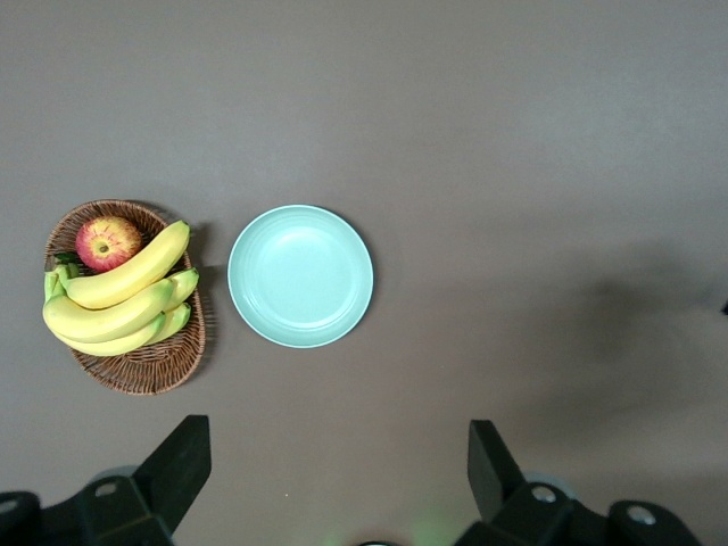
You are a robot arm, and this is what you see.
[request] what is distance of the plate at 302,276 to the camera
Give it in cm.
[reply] 62.0 centimeters
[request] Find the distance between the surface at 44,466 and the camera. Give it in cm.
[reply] 70.4 centimeters
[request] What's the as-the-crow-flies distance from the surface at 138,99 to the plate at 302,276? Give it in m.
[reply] 0.319 meters
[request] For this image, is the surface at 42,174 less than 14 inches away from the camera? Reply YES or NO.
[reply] NO
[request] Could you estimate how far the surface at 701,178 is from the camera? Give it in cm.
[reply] 58.3 centimeters
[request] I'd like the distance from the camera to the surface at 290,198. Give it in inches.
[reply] 23.7 inches
